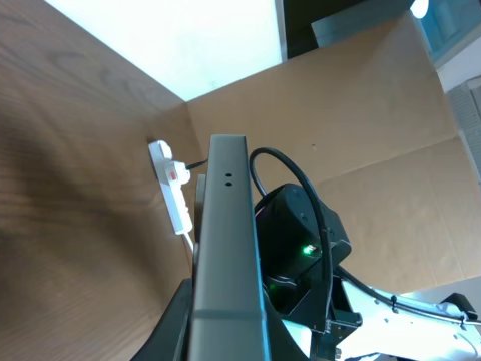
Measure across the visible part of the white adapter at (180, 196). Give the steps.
True size ~ 20.5 cm
Opposite edges: (162, 140), (191, 229)
Size in pixels = sqrt((191 - 162)**2 + (229 - 140)**2) = 94 px
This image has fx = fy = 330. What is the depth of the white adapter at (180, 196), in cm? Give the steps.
Distance from the camera = focal length * true size / size in pixels = 330 * 20.5 / 94 = 72.0 cm
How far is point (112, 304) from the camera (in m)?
0.423
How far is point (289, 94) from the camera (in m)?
1.023
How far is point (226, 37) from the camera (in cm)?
79.0
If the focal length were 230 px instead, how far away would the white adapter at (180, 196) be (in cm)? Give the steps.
Distance from the camera = focal length * true size / size in pixels = 230 * 20.5 / 94 = 50.2 cm
